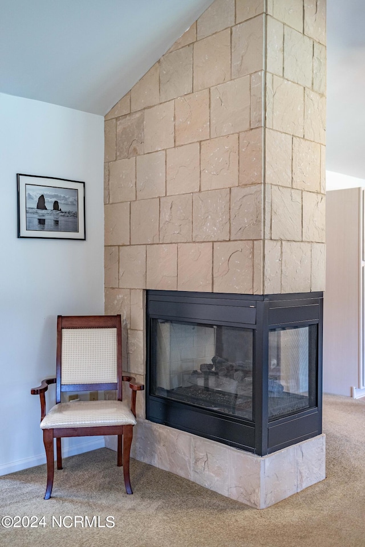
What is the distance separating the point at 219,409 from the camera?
2.91 m

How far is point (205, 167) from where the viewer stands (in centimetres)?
293

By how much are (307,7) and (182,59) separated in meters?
0.76

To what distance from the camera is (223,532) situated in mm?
2418

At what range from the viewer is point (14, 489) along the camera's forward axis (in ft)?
9.59

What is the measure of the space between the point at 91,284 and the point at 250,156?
5.03 feet

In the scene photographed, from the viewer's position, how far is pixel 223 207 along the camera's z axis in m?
2.83

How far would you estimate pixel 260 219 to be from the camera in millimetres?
2641

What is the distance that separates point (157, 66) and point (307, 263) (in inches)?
61.7

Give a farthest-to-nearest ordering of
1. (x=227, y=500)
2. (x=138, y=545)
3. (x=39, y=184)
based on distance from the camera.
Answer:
(x=39, y=184) > (x=227, y=500) > (x=138, y=545)

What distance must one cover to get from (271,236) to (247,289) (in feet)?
0.99

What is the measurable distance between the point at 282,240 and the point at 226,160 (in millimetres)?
535

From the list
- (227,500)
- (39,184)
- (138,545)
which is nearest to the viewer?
(138,545)

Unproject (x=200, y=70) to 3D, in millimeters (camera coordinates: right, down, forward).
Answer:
(104, -1180, 2975)

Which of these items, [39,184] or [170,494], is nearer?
[170,494]

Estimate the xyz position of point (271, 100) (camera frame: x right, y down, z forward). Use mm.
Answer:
(469, -909, 2689)

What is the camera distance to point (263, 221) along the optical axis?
2.64 m

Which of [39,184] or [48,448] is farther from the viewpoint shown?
[39,184]

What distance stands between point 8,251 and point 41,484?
1412 millimetres

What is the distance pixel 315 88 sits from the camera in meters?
2.97

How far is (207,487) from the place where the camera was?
289 centimetres

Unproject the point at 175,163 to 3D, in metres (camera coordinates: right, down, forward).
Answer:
(-0.04, -0.67, 3.11)

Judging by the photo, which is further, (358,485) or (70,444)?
(70,444)
